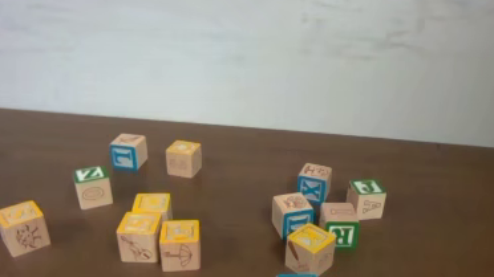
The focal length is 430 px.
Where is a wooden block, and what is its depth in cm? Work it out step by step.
Location: (21, 223)
Opposite edges: (15, 205), (31, 251)
Apparent size = √((31 - 15)² + (251 - 205)²) = 49 px
Real size ≈ 4.2 cm
Distance from the camera = focal length · real size / apparent size = 430 · 4.2 / 49 = 36.9 cm
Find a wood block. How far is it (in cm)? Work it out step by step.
Location: (183, 154)
Opposite edges: (166, 159), (201, 159)
Apparent size = 201 - 166 = 35 px
Real size ≈ 3.8 cm
Distance from the camera = focal length · real size / apparent size = 430 · 3.8 / 35 = 46.7 cm
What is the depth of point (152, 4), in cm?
55.2
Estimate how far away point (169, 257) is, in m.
0.350
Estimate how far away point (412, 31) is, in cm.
55.7
